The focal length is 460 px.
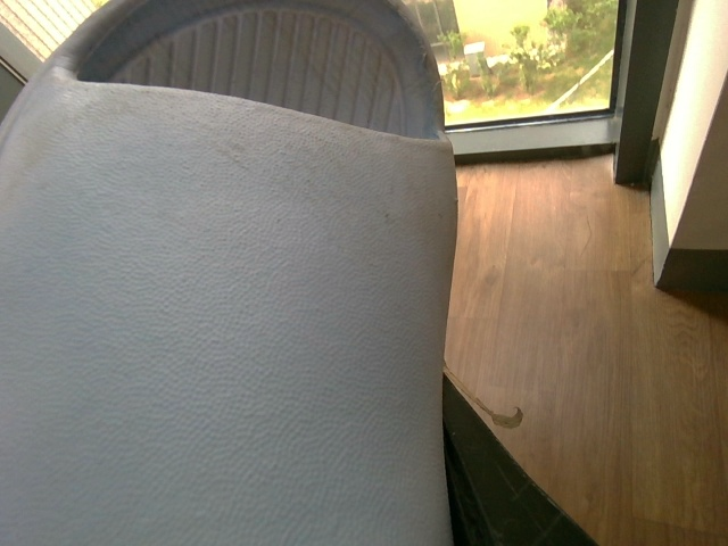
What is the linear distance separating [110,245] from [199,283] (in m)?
0.014

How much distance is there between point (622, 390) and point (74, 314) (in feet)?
2.220

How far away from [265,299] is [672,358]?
696 millimetres

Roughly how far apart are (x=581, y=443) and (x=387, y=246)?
0.617 m

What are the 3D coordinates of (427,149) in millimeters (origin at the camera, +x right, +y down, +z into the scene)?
(11, -22, 78)

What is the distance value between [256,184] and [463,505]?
54mm

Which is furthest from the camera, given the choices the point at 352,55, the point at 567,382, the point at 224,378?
the point at 567,382

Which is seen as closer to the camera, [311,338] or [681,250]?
[311,338]

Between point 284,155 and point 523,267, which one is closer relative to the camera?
point 284,155

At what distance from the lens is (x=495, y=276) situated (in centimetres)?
77.6

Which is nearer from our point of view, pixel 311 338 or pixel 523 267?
pixel 311 338

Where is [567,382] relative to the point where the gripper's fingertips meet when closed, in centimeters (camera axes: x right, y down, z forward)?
(27.4, 12.2, 52.7)

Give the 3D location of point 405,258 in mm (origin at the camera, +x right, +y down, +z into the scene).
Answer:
(7, -3, 72)

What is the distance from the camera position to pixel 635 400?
58.7 centimetres

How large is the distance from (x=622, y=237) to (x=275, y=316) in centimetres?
81.4

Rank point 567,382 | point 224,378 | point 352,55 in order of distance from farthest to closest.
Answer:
1. point 567,382
2. point 352,55
3. point 224,378

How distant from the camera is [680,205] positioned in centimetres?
59.9

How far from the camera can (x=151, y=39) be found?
81 millimetres

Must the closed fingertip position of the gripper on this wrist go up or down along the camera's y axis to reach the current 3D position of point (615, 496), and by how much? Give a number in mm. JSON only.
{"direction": "down", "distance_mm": 236}

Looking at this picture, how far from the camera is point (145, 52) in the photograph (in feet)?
0.267

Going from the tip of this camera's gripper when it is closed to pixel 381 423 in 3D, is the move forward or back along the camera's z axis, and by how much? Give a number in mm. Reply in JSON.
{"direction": "back", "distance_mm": 35}

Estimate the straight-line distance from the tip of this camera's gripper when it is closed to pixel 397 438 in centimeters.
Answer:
3.4

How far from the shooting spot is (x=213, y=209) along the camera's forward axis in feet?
0.212

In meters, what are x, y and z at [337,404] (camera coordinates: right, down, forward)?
(-0.004, 0.017, 0.063)

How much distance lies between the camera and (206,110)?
6.7 centimetres

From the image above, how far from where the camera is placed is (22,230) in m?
0.066

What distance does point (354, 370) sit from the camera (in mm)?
65
